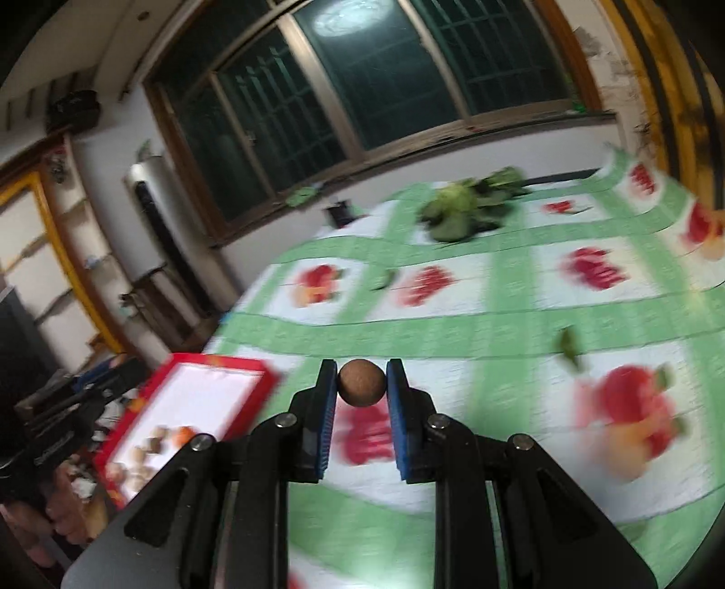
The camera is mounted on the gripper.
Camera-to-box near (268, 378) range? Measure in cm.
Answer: Looks like 29.5 centimetres.
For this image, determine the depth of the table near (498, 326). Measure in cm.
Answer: Roughly 23.5 centimetres.
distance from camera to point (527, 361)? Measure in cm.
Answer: Roughly 18.9 centimetres.
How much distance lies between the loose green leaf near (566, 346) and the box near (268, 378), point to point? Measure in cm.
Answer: They're about 29.9 centimetres apart.
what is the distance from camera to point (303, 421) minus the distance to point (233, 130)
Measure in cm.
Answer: Just about -144.1 centimetres.
